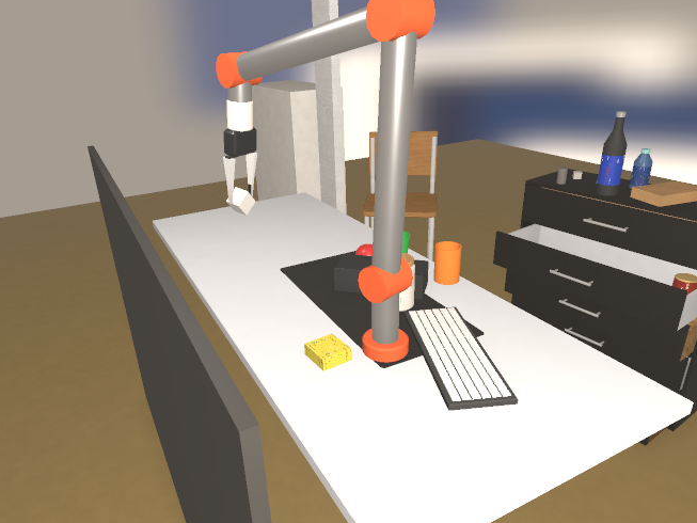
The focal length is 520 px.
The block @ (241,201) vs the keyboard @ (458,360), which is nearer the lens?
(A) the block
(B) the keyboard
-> B
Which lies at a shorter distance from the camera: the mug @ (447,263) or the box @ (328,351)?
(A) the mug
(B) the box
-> B
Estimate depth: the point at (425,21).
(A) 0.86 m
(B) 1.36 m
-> A
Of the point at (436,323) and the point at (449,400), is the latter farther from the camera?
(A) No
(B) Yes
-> A
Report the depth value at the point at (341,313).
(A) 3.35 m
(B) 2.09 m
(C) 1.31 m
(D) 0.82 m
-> C
